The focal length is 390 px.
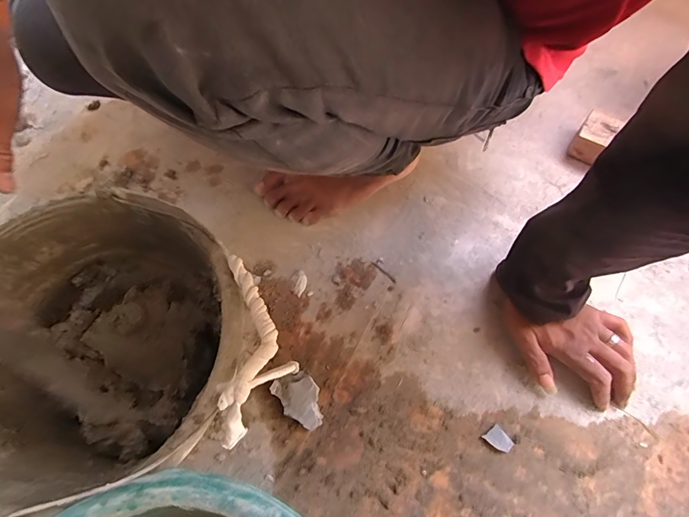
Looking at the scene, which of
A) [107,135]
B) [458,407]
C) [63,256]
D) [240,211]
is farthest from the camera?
[107,135]

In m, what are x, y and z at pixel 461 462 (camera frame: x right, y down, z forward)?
(0.120, 0.209, 0.395)

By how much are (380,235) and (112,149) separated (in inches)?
16.21

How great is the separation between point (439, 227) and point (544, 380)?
0.713ft

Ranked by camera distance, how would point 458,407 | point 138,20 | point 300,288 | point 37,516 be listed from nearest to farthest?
point 138,20, point 37,516, point 458,407, point 300,288

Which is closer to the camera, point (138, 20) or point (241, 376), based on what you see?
point (138, 20)

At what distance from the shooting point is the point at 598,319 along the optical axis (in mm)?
430

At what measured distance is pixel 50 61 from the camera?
398mm

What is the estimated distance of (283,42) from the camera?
0.170 m

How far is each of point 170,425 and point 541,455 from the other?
363mm

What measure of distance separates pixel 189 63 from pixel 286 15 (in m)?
0.046

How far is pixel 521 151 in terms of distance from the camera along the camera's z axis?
56.5 centimetres

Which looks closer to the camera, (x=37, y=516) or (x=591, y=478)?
(x=37, y=516)

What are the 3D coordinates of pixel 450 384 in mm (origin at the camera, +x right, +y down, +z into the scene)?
(118, 140, 427)

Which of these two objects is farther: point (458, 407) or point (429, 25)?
point (458, 407)

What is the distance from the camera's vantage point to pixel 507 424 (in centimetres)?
40.8

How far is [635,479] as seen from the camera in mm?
385

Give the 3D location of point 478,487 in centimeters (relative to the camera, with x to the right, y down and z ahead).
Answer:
(13.4, 22.9, 38.5)

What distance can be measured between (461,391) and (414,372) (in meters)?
0.055

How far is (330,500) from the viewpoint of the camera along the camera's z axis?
0.385 meters

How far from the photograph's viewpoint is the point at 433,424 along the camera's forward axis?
0.411m

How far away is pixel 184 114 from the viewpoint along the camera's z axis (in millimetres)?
182

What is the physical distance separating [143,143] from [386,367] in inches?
18.49
